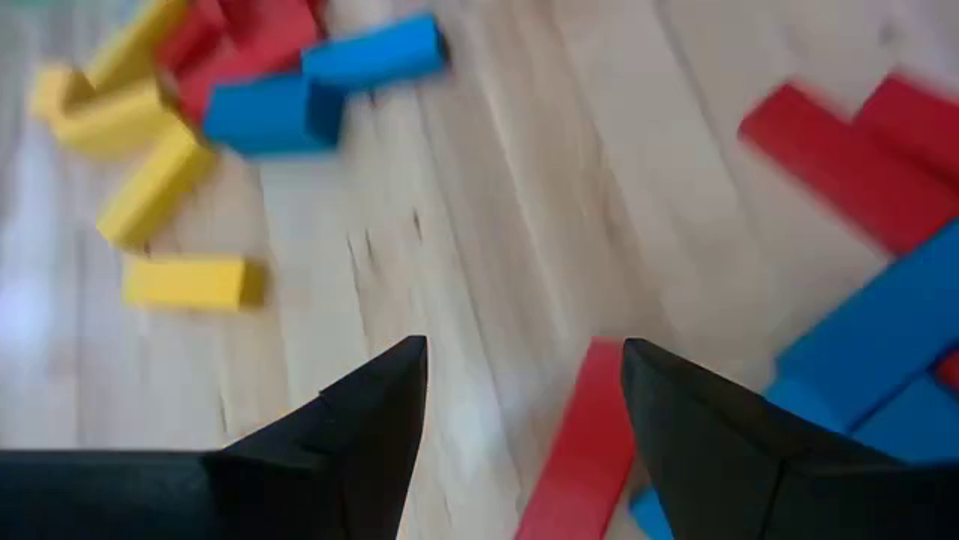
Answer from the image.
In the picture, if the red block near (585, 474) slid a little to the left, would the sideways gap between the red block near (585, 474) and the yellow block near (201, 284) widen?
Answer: no
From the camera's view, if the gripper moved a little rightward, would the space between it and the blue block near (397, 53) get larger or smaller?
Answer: larger
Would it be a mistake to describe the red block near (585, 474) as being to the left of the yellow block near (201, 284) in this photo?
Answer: yes
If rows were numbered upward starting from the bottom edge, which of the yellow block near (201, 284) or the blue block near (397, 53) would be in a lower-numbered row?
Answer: the yellow block
